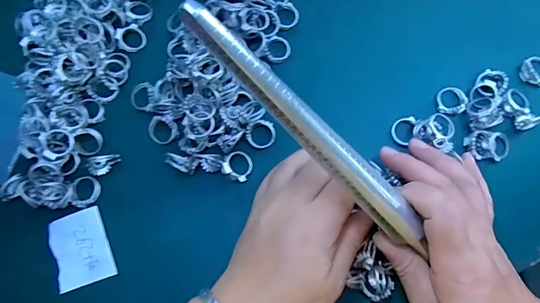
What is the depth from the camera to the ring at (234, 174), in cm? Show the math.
Opposite edges: (239, 150), (239, 182)
True size across the view ≈ 2.4 cm
Apparent size = 182 - 150 = 32 px
Focal length ≈ 410 px
Distance from the camera = focal length × true size / apparent size = 410 × 2.4 / 32 = 30.8 cm
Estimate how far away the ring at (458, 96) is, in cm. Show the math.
Opposite edges: (436, 100), (468, 100)
True size across the view ≈ 2.5 cm
Apparent size = 468 - 436 = 32 px
Distance from the camera = focal length × true size / apparent size = 410 × 2.5 / 32 = 32.0 cm
